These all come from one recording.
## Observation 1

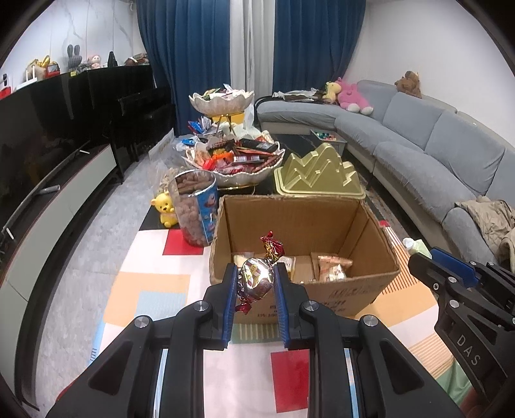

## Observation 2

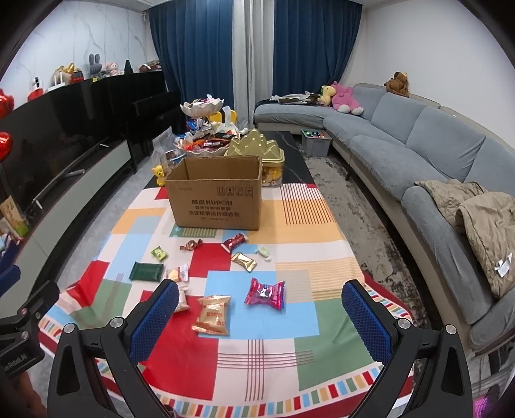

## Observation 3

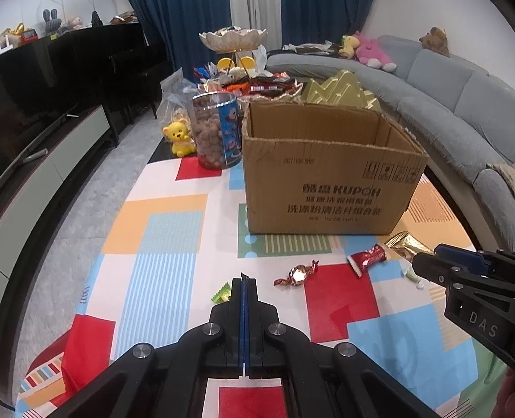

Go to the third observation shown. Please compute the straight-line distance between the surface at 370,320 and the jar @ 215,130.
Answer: It's about 38.8 cm.
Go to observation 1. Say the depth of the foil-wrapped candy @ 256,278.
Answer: It's 11.2 cm away.
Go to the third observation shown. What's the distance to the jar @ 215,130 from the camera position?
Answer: Estimated at 38.8 cm.
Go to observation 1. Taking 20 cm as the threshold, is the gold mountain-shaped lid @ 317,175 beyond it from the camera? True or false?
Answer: true
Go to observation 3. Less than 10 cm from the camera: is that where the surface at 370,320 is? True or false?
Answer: false
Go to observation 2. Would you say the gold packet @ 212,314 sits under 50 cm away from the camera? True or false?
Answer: true
